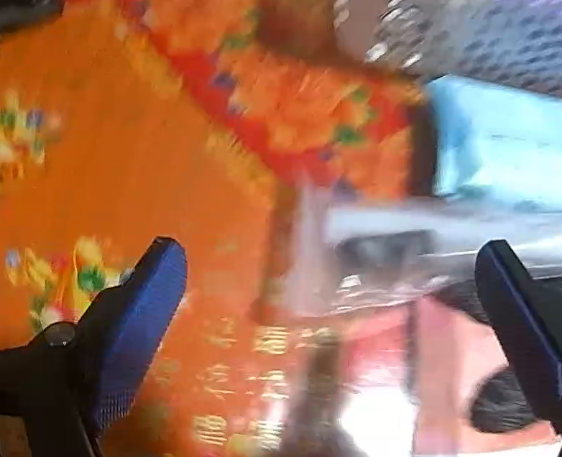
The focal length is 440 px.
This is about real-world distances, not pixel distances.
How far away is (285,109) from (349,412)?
0.171m

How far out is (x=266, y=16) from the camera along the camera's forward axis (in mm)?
299

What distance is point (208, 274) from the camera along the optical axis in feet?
0.657

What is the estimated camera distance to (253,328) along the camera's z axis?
0.624 feet

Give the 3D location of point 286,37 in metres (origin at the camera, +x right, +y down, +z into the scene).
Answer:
(0.002, -0.132, 0.289)

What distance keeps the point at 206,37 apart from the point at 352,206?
166mm

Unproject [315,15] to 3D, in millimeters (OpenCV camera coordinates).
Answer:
(24, -160, 305)

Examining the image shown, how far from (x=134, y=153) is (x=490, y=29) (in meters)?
0.221

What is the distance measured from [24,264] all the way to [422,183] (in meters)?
0.214

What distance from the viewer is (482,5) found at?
21.1 cm

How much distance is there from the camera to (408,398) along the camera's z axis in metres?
0.178

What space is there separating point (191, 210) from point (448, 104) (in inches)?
5.92

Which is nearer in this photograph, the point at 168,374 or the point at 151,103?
the point at 168,374

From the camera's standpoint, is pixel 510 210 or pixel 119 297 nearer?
pixel 119 297

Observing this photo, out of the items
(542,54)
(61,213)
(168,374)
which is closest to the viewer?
(168,374)

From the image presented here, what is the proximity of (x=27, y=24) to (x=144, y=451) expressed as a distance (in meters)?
0.289

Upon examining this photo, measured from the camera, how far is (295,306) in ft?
0.569

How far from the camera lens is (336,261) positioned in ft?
0.602

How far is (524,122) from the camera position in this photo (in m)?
0.222

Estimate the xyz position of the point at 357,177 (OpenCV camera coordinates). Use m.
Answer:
(0.041, -0.028, 0.236)

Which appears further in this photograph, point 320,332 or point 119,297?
point 320,332

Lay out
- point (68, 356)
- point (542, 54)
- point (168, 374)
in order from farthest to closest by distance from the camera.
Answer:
1. point (542, 54)
2. point (168, 374)
3. point (68, 356)

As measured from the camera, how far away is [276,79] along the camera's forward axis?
26.6 centimetres
